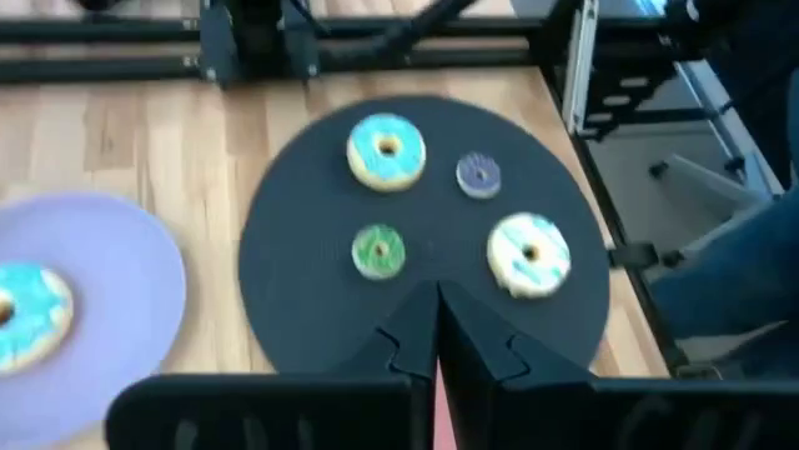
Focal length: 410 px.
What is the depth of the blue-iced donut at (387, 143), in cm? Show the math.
Real size ≈ 8.1 cm
Edges: (347, 152), (425, 152)
Apparent size = 425 − 347 = 78 px
Distance from the camera = focal length × real size ÷ apparent size = 410 × 8.1 ÷ 78 = 42.6 cm
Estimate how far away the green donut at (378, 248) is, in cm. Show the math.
Real size ≈ 5.4 cm
Edges: (378, 224), (378, 279)
Apparent size = 279 − 224 = 55 px
Distance from the camera = focal length × real size ÷ apparent size = 410 × 5.4 ÷ 55 = 40.3 cm
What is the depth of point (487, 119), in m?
0.500
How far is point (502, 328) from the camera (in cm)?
7.6
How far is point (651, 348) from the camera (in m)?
0.416
